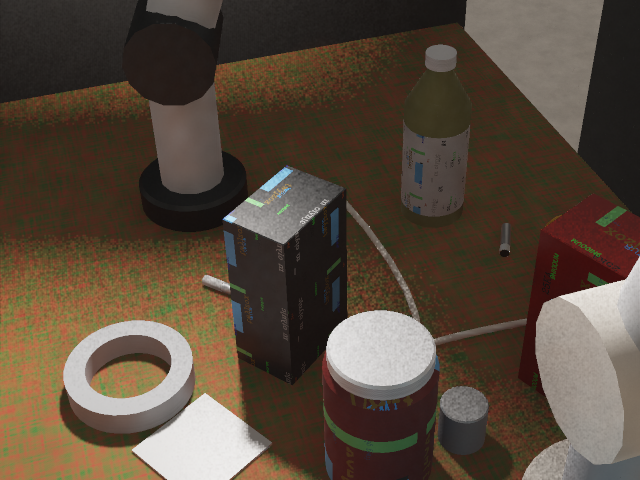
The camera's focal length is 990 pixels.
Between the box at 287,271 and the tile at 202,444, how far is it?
Close to 16.7 centimeters.
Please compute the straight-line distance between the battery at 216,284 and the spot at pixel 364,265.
I get 15.1 centimeters.
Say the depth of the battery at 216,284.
Looks like 96.9 centimeters.
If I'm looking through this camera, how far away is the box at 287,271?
I'd estimate 79.3 centimeters.
